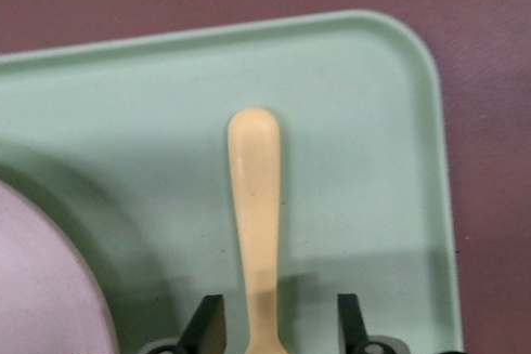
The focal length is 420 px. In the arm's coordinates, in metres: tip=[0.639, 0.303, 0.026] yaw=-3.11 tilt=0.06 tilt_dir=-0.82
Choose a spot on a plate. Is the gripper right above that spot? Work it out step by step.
Plate: pixel (13, 302)
Going straight down, the gripper lands at: (285, 294)
Offset right in the image ≈ -0.121 m
Offset up in the image ≈ -0.002 m
Image right, in the arm's axes = (cos(yaw), sin(yaw)) = (cos(-3.11), sin(-3.11)) = (-1.000, -0.032)
Image up, in the arm's axes = (-sin(yaw), cos(yaw)) = (0.032, -1.000)
Move = offset right × image right + offset up × image up = -0.121 × (-1.000, -0.032) + (-0.002) × (0.032, -1.000) = (0.121, 0.006) m
Goal = tip + move = (0.639, 0.303) + (0.121, 0.006) = (0.760, 0.309) m
Length of the move = √(0.121² + 0.006²) = 0.121 m
Lined up (within 0.02 m)? 0.121 ≥ 0.02, so no
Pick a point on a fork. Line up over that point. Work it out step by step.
Fork: pixel (256, 217)
Going straight down, the gripper lands at: (285, 294)
Offset right in the image ≈ -0.011 m
Offset up in the image ≈ 0.036 m
Image right, in the arm's axes = (cos(yaw), sin(yaw)) = (cos(-3.11), sin(-3.11)) = (-1.000, -0.032)
Image up, in the arm's axes = (-sin(yaw), cos(yaw)) = (0.032, -1.000)
Move = offset right × image right + offset up × image up = -0.011 × (-1.000, -0.032) + 0.036 × (0.032, -1.000) = (0.012, -0.036) m
Goal = tip + move = (0.639, 0.303) + (0.012, -0.036) = (0.651, 0.267) m
Length of the move = √(0.012² + (-0.036)²) = 0.038 m
Lined up to begin with (within 0.02 m)? 0.038 ≥ 0.02, so no
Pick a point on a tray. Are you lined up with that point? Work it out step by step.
Tray: pixel (360, 152)
Going straight down, the gripper lands at: (285, 294)
Offset right in the image ≈ 0.033 m
Offset up in the image ≈ 0.063 m
Image right, in the arm's axes = (cos(yaw), sin(yaw)) = (cos(-3.11), sin(-3.11)) = (-1.000, -0.032)
Image up, in the arm's axes = (-sin(yaw), cos(yaw)) = (0.032, -1.000)
Move = offset right × image right + offset up × image up = 0.033 × (-1.000, -0.032) + 0.063 × (0.032, -1.000) = (-0.031, -0.064) m
Goal = tip + move = (0.639, 0.303) + (-0.031, -0.064) = (0.608, 0.239) m
Length of the move = √((-0.031)² + (-0.064)²) = 0.071 m
Lined up (within 0.02 m)? 0.071 ≥ 0.02, so no
